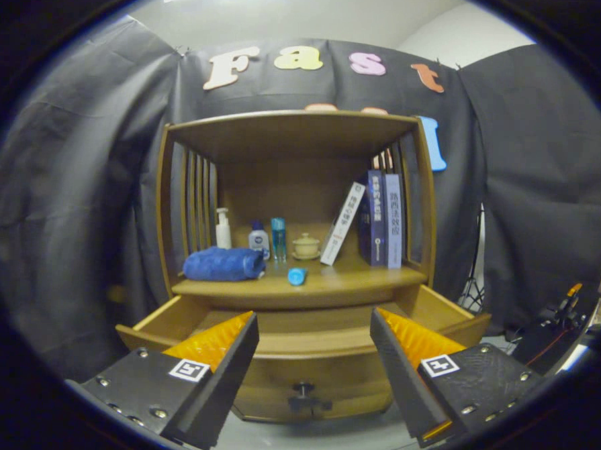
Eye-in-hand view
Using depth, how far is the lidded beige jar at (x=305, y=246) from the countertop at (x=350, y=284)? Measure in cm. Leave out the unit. 23.9
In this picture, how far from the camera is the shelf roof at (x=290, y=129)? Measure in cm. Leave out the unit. 45.5
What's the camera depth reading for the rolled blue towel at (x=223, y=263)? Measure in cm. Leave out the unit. 43.2
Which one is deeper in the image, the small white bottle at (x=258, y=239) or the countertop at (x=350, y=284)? small white bottle
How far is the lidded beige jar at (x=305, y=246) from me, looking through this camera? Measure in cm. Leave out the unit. 62.1
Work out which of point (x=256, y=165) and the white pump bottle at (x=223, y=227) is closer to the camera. white pump bottle at (x=223, y=227)
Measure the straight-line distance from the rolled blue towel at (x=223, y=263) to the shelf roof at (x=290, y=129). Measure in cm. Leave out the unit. 36.6
